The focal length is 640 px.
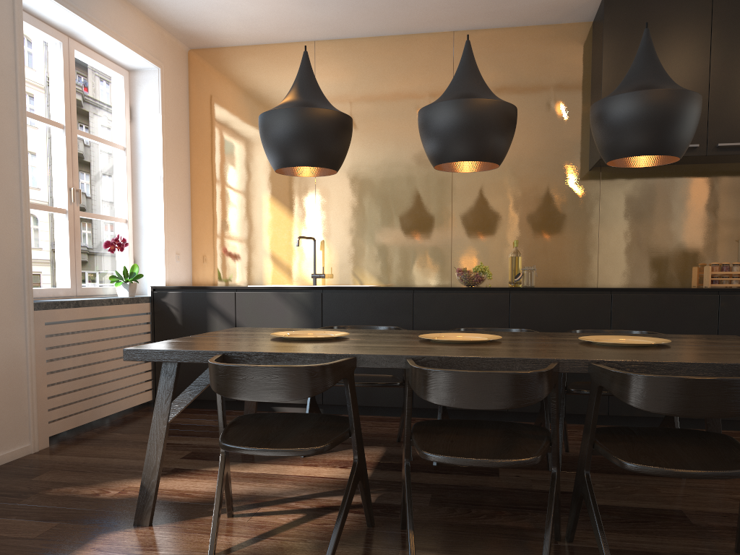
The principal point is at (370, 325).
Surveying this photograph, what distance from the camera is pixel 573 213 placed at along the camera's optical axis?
4707 millimetres

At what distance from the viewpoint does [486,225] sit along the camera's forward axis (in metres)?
4.83

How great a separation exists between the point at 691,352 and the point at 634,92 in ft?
3.21

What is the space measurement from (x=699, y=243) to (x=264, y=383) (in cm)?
379

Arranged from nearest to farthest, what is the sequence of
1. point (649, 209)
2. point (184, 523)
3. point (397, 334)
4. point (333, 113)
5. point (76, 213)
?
point (184, 523) → point (333, 113) → point (397, 334) → point (76, 213) → point (649, 209)

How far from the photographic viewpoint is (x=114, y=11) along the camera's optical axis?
4155 mm

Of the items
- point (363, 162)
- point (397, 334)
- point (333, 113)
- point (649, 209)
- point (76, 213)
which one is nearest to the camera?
point (333, 113)

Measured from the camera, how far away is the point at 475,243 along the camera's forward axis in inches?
191

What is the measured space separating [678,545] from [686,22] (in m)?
3.36

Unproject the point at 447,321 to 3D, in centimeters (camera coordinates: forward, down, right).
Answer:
(423, -3, 51)

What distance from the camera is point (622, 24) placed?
4120 mm

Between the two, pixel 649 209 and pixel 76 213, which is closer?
pixel 76 213

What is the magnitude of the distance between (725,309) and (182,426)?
346 centimetres

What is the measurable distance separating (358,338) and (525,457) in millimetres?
1067

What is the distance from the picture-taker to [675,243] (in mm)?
4594

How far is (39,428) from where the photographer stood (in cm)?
350

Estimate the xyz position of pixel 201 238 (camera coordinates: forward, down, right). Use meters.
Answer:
(5.25, -0.71, -1.38)

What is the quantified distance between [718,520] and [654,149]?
146 cm

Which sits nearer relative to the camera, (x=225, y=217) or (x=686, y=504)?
(x=686, y=504)

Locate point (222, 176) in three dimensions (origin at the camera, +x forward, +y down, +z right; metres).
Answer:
(5.18, -1.21, -1.19)

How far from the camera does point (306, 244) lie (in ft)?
16.7

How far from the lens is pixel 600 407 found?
13.4 feet

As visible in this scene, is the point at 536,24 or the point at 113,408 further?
the point at 536,24
